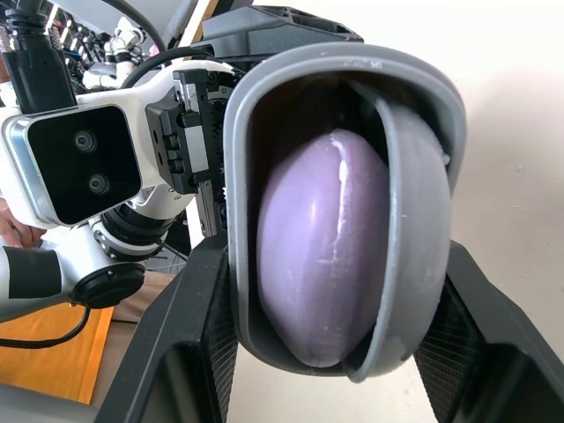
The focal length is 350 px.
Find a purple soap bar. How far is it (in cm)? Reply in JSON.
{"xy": [322, 242], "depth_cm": 5.5}
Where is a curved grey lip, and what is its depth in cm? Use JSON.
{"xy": [312, 59], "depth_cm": 5.6}
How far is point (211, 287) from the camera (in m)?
0.063
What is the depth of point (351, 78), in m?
0.061
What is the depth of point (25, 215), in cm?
12.5
